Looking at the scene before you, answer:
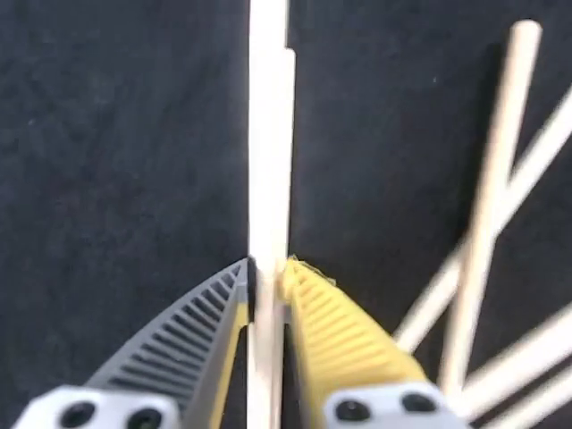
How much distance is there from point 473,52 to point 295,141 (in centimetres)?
4.7

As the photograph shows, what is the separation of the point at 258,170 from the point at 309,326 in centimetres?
4.1

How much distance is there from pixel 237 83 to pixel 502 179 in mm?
73

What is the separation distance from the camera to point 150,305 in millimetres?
117

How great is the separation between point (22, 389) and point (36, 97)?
0.09 metres

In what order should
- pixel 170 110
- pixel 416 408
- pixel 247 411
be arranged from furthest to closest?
pixel 247 411 > pixel 170 110 > pixel 416 408

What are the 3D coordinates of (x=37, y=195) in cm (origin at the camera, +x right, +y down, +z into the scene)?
(-6.1, -0.4, 10.5)

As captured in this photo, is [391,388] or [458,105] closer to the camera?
[391,388]

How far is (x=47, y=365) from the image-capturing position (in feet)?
0.40

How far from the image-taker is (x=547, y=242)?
115 millimetres

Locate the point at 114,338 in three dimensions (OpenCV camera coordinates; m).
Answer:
(-0.048, 0.038, 0.120)

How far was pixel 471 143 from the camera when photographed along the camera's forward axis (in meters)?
0.10

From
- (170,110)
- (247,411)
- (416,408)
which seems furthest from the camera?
(247,411)

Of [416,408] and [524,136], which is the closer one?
[416,408]

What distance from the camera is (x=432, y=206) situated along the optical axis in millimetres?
110

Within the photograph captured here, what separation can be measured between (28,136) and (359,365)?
0.09 meters

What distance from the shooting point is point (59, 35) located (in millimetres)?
92

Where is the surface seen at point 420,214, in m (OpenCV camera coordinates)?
(0.039, 0.001, 0.111)

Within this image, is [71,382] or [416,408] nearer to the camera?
[416,408]

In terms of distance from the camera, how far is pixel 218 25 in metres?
0.09

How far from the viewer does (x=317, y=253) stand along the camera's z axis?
0.11 metres

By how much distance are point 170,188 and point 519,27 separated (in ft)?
0.30

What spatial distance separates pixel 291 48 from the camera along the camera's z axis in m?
0.10
